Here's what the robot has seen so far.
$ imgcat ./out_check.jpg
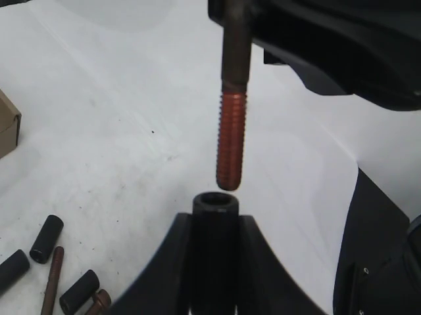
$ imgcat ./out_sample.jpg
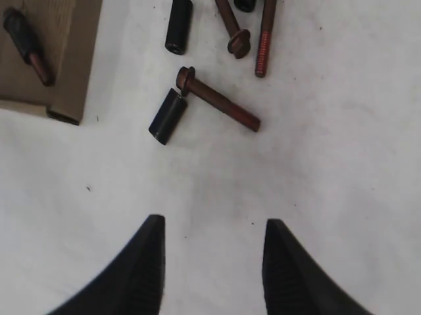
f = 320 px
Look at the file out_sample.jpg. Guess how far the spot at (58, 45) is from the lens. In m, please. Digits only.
0.256
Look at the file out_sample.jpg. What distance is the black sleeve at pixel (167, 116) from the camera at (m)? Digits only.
0.227
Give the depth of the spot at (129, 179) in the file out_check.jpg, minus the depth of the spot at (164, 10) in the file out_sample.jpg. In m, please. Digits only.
0.104
